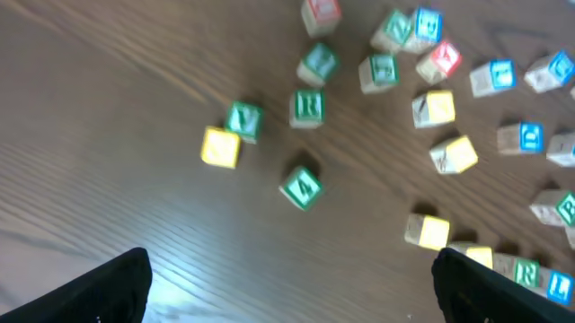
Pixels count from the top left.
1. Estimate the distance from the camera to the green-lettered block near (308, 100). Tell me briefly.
It's 0.286 m away.
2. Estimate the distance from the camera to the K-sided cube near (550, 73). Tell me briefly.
It's 0.339 m away.
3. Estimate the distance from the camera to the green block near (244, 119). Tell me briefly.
It's 0.275 m away.
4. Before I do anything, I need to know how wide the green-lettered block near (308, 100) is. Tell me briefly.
It's about 0.034 m across.
